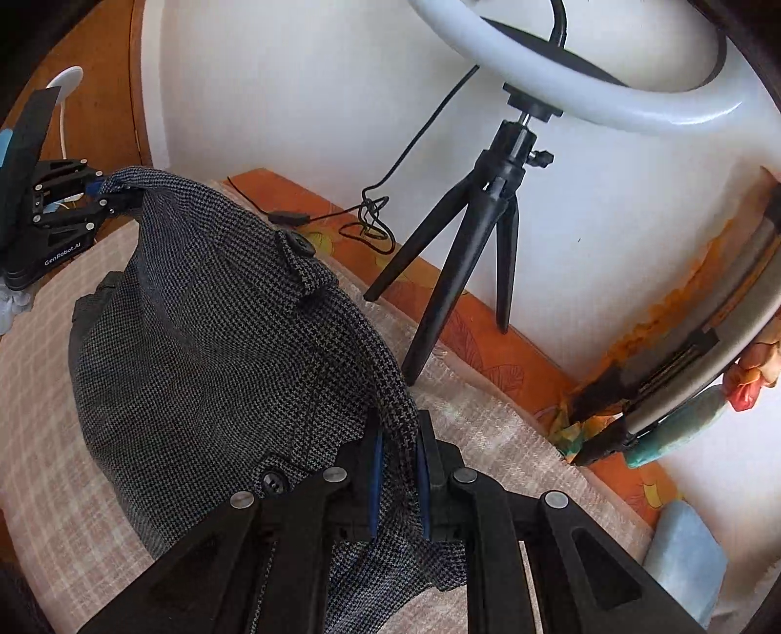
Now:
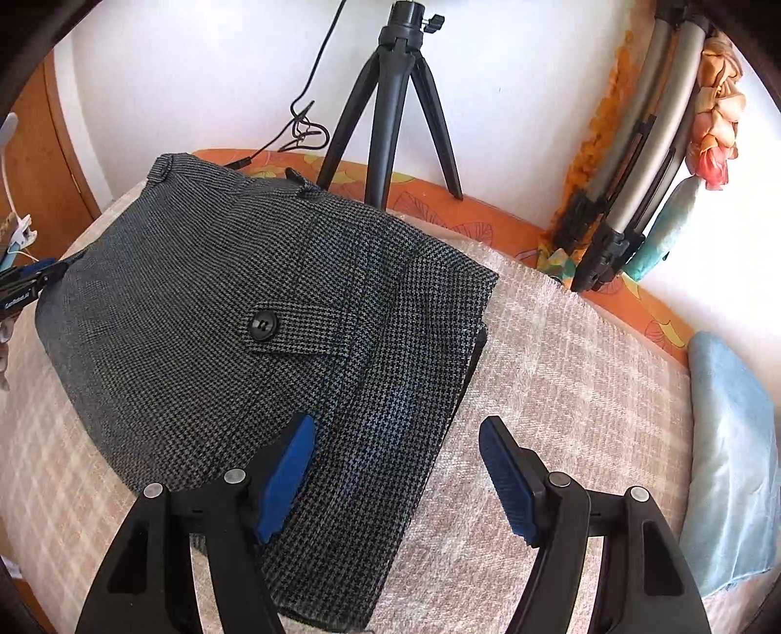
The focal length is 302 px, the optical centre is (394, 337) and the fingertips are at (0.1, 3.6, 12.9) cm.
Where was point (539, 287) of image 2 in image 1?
[543, 456]
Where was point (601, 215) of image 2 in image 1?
[625, 401]
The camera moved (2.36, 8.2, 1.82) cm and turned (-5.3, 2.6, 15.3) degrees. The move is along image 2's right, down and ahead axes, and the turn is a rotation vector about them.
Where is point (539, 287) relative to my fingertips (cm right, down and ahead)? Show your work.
Match in image 1: (543, 456)
Lens distortion: too large to triangulate
Depth by eye ≈ 21.0 cm
Right of the camera ≈ 11.1 cm
Down from the camera ≈ -3.8 cm
From the fingertips = (right, down, depth) - fingertips = (11.1, -3.8, 21.0) - (0.1, 3.6, 12.9) = (11.0, -7.4, 8.1) cm
Would closing now pinch that exact spot? no
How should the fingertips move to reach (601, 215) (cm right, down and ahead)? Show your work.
Match in image 1: (625, 401)
Lens distortion: too large to triangulate
Depth by eye ≈ 18.8 cm
Right of the camera ≈ 16.9 cm
Down from the camera ≈ -9.9 cm
From the fingertips = (right, down, depth) - fingertips = (16.9, -9.9, 18.8) - (0.1, 3.6, 12.9) = (16.8, -13.5, 5.9) cm
Would closing now pinch that exact spot? no
